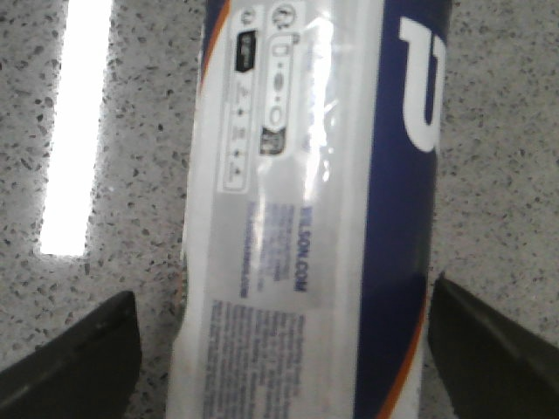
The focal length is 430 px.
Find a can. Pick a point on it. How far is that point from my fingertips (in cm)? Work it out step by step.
Where the fingertips would meet: pixel (285, 316), depth ≈ 11.7 cm
Can: pixel (309, 217), depth ≈ 8.3 cm
Ahead = object depth - fingertip depth = 8.3 - 11.7 = -3.4 cm
Right of the fingertips ≈ 0.5 cm
Down from the fingertips ≈ -2.8 cm
Distance = √(ahead² + right² + down²) = √((-3.4)² + 0.5² + (-2.8)²) = 4.4 cm
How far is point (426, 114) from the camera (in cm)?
9.1
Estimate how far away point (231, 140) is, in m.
0.088
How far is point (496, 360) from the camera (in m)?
0.085
